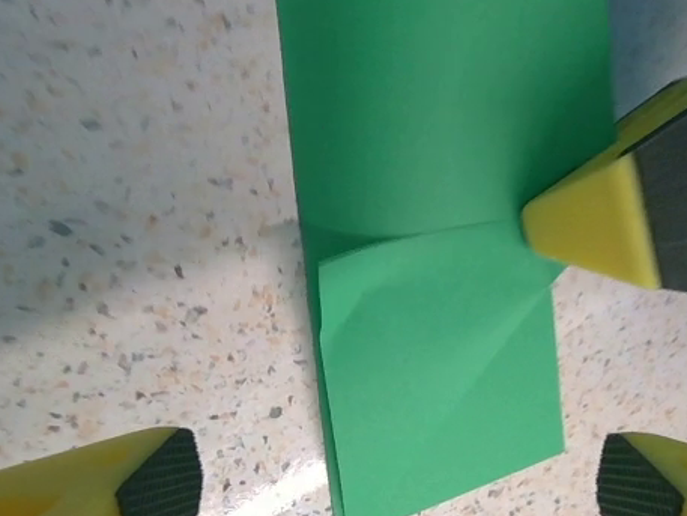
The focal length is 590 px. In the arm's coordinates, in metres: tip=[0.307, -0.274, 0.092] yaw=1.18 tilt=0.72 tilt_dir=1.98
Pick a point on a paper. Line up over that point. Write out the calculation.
Paper: pixel (442, 6)
Going straight down, the gripper lands at: (250, 371)
Gap right in the image ≈ 0.045 m
Gap up in the image ≈ 0.102 m
Image right, in the arm's axes = (cos(yaw), sin(yaw)) = (cos(1.18), sin(1.18)) = (0.381, 0.925)
Image up, in the arm's axes = (-sin(yaw), cos(yaw)) = (-0.925, 0.381)
Move = gap right × image right + gap up × image up = 0.045 × (0.381, 0.925) + 0.102 × (-0.925, 0.381) = (-0.077, 0.080) m
Goal = tip + move = (0.307, -0.274) + (-0.077, 0.080) = (0.230, -0.194) m
Length of the move = √((-0.077)² + 0.080²) = 0.111 m
Lined up before moving (within 0.02 m)? 0.111 ≥ 0.02, so no
